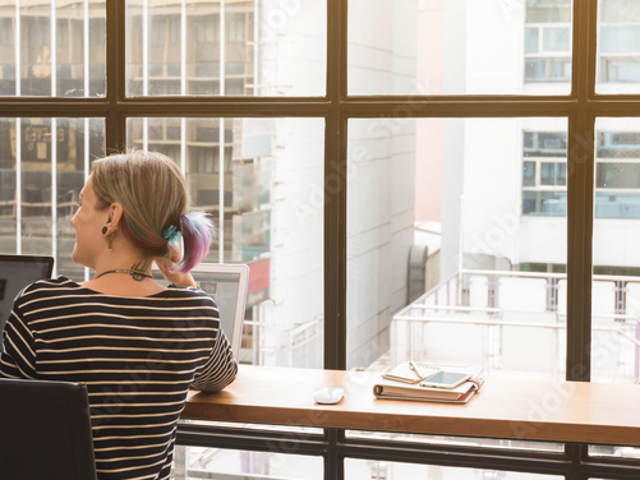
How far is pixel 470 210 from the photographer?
261 centimetres

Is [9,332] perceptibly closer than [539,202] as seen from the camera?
Yes

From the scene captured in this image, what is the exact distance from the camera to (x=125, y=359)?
5.35 ft

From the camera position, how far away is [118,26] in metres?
2.67

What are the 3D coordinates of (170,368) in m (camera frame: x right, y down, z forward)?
(-0.25, 0.21, 1.68)

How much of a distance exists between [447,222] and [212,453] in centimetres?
89

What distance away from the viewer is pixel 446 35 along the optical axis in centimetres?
254

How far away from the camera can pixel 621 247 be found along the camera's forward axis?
2505 millimetres

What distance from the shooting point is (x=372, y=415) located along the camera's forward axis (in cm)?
209

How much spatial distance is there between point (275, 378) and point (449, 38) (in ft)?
3.06

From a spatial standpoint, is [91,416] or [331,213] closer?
[91,416]

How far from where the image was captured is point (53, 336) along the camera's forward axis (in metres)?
1.61

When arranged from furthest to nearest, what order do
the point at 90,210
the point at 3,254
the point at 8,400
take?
the point at 3,254 → the point at 90,210 → the point at 8,400

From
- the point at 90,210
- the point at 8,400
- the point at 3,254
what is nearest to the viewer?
the point at 8,400

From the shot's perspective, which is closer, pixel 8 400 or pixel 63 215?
pixel 8 400

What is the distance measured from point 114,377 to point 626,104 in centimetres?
143

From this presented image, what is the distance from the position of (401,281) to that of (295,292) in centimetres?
27

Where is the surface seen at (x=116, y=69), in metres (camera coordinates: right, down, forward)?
(-0.54, -0.46, 2.68)

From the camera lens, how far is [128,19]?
269 centimetres

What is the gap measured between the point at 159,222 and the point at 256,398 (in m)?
0.53

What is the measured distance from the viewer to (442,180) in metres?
2.60

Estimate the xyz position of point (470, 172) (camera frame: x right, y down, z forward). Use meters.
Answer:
(0.37, -0.17, 2.59)

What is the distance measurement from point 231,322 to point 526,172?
0.80 meters
